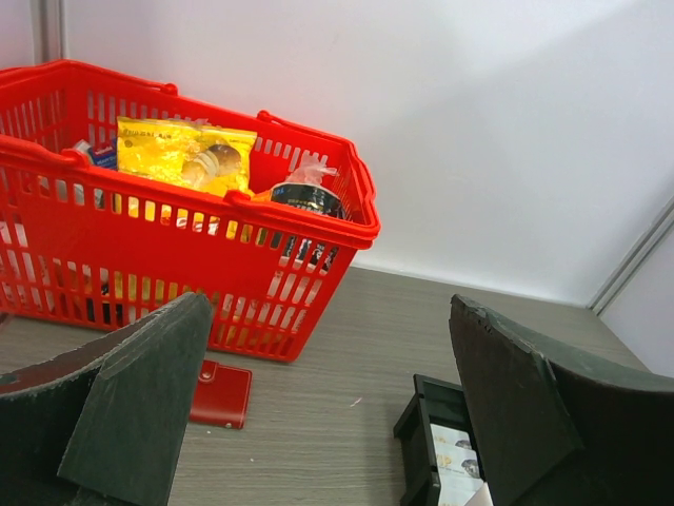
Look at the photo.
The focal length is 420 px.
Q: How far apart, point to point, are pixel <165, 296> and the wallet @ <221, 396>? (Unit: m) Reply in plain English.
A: Close to 0.129 meters.
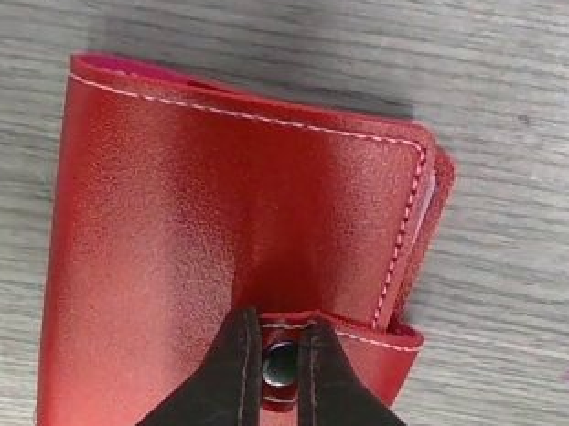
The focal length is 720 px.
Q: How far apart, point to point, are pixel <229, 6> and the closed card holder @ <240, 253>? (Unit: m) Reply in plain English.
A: Close to 0.048 meters.
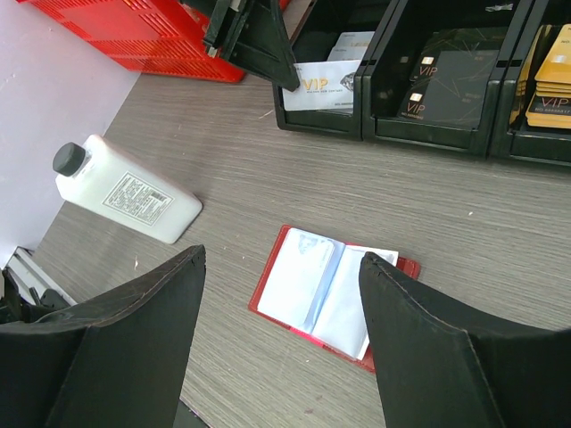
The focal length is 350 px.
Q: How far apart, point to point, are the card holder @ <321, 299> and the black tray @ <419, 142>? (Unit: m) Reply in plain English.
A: Close to 0.176 meters.
